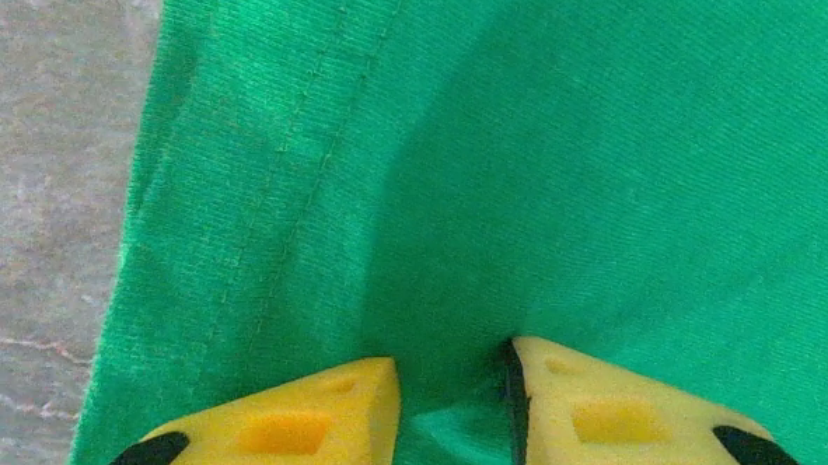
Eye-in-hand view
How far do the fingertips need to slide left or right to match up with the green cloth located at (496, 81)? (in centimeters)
right by 0.7
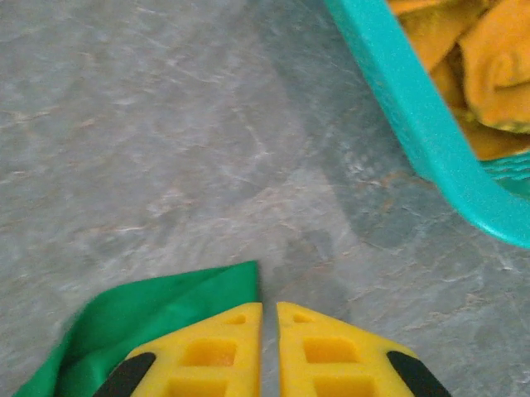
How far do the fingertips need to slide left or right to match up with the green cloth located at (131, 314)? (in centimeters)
left by 8.8
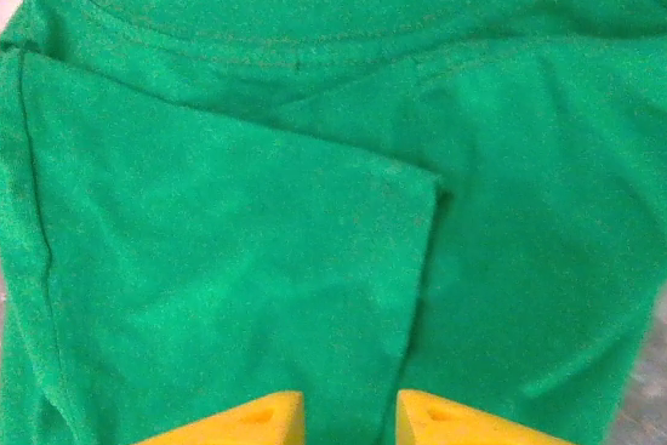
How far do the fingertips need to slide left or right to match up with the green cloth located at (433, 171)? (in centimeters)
right by 2.3
